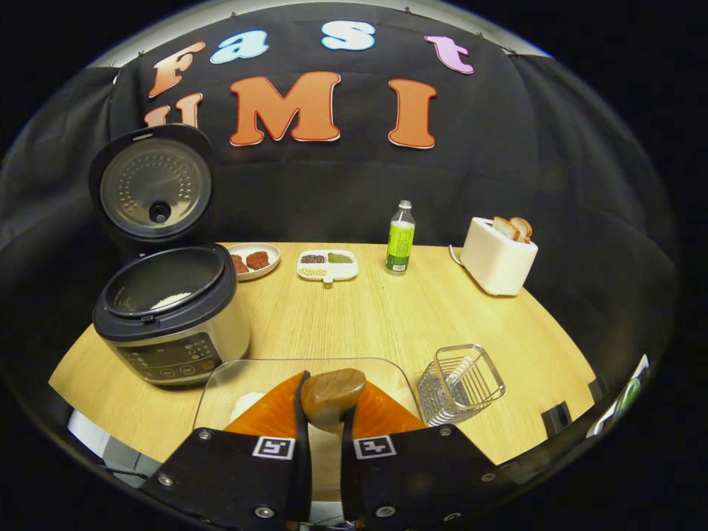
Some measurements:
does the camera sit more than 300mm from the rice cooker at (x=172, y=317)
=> No.
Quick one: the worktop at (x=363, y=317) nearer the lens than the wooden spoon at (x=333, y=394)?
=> No.
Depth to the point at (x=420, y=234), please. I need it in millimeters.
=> 862mm from the camera.
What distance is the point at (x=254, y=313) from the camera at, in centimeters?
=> Around 45.2cm.
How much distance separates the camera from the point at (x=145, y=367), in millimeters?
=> It's roughly 187mm from the lens.
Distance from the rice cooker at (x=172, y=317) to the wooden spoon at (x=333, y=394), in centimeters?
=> Around 22.1cm.
